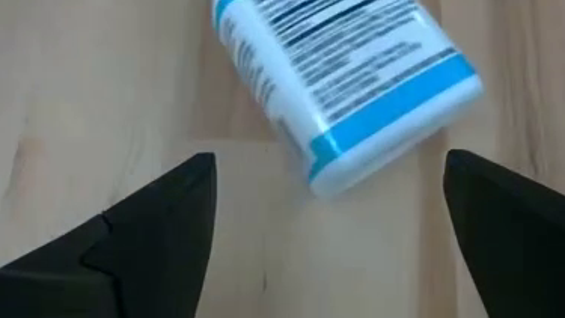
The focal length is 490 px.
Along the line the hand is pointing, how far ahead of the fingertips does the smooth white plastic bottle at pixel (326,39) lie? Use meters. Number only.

0.017

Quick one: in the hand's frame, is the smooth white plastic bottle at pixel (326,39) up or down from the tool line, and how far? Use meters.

0.027 up

